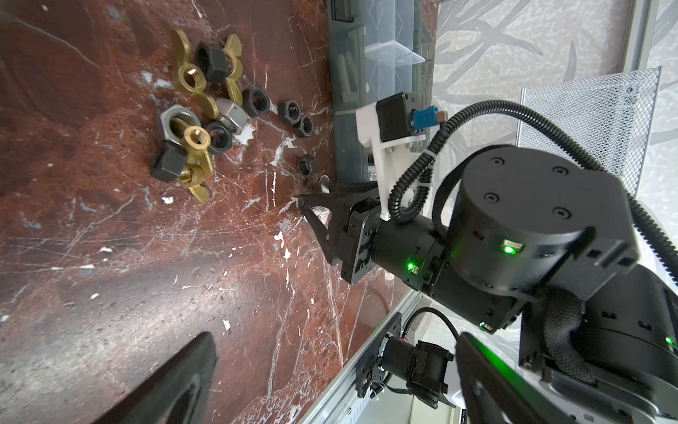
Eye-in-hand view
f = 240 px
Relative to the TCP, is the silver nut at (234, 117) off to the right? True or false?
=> False
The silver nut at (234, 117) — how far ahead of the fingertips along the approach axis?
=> 12.0 cm or so.
